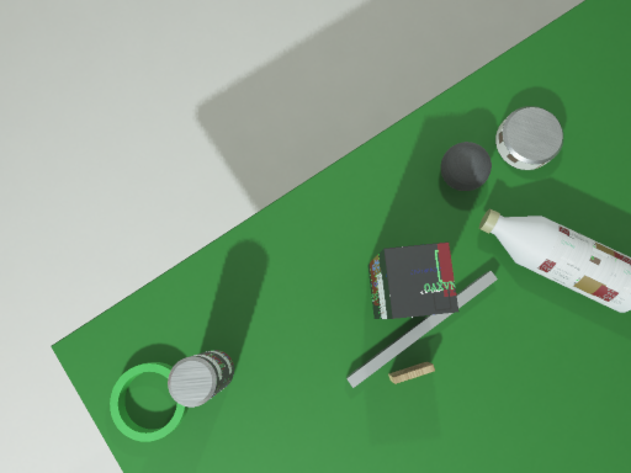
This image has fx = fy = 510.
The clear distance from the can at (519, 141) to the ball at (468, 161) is 32 mm.
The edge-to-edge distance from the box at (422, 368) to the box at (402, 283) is 63 mm.
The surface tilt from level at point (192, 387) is 0 degrees.
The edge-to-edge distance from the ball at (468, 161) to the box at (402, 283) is 106 mm.
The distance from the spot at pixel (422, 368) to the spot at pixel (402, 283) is 167 mm.
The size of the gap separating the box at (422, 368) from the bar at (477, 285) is 16 mm.
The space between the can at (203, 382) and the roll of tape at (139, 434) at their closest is 14 mm.
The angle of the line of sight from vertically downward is 9 degrees.
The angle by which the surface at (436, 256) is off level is 0 degrees.
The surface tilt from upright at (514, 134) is 90 degrees.
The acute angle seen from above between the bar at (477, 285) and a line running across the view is 36 degrees.
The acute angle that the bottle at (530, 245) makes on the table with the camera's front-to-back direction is 65 degrees.
